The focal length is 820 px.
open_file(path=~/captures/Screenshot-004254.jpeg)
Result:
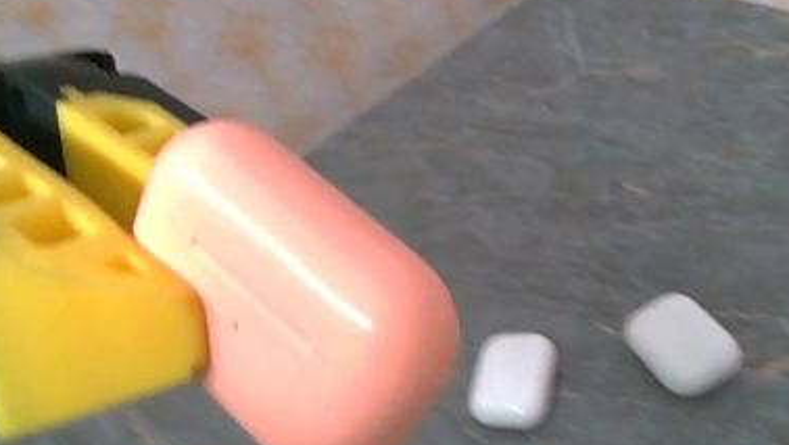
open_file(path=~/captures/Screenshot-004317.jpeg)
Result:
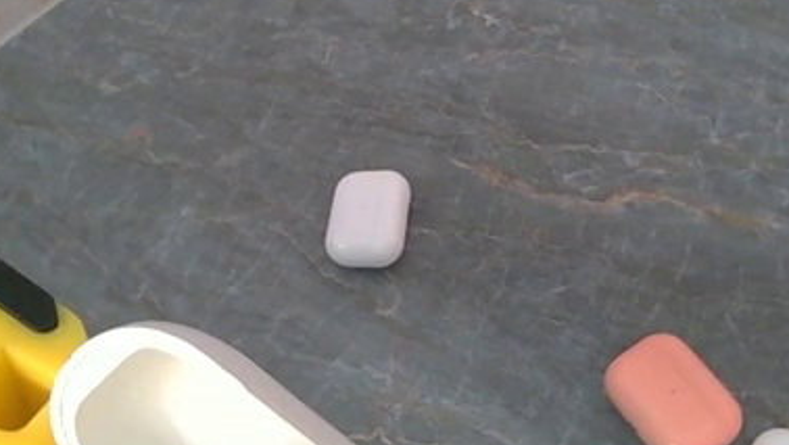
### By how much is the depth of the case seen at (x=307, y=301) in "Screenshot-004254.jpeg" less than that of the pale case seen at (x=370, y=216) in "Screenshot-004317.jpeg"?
334 mm

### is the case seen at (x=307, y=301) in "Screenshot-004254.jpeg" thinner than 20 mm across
No

